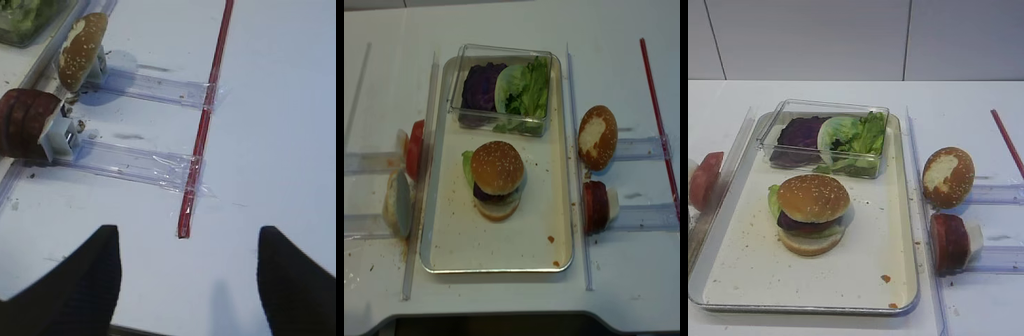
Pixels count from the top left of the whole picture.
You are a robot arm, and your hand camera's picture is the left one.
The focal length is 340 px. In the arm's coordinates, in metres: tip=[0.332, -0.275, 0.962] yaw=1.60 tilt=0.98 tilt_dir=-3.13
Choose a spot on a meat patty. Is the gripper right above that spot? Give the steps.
Meat patty: at (23, 122)
Going straight down, the gripper lands at: (181, 328)
Gap right in the image ≈ -0.137 m
Gap up in the image ≈ 0.149 m
Image right, in the arm's axes = (cos(yaw), sin(yaw)) = (cos(1.60), sin(1.60)) = (-0.029, 1.000)
Image up, in the arm's axes = (-sin(yaw), cos(yaw)) = (-1.000, -0.029)
Move = gap right × image right + gap up × image up = -0.137 × (-0.029, 1.000) + 0.149 × (-1.000, -0.029) = (-0.145, -0.141) m
Goal = tip + move = (0.332, -0.275) + (-0.145, -0.141) = (0.187, -0.416) m
Length of the move = √((-0.145)² + (-0.141)²) = 0.202 m
Lined up (within 0.02 m)? 0.202 ≥ 0.02, so no
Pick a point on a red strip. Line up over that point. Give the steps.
Red strip: at (205, 119)
Going straight down, the gripper lands at: (181, 328)
Gap right in the image ≈ 0.024 m
Gap up in the image ≈ 0.209 m
Image right, in the arm's axes = (cos(yaw), sin(yaw)) = (cos(1.60), sin(1.60)) = (-0.029, 1.000)
Image up, in the arm's axes = (-sin(yaw), cos(yaw)) = (-1.000, -0.029)
Move = gap right × image right + gap up × image up = 0.024 × (-0.029, 1.000) + 0.209 × (-1.000, -0.029) = (-0.210, 0.018) m
Goal = tip + move = (0.332, -0.275) + (-0.210, 0.018) = (0.122, -0.257) m
Length of the move = √((-0.210)² + 0.018²) = 0.211 m
Lined up already (within 0.02 m)? 0.211 ≥ 0.02, so no
